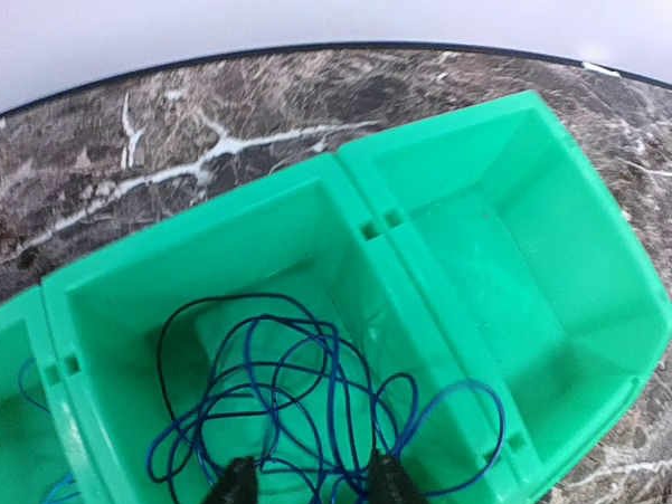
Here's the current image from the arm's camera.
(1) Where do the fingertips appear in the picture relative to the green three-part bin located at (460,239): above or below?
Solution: The fingertips appear below the green three-part bin located at (460,239) in the picture.
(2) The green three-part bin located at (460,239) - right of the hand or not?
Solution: yes
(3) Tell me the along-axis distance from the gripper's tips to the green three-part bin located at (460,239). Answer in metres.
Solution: 0.143 metres in the pointing direction.
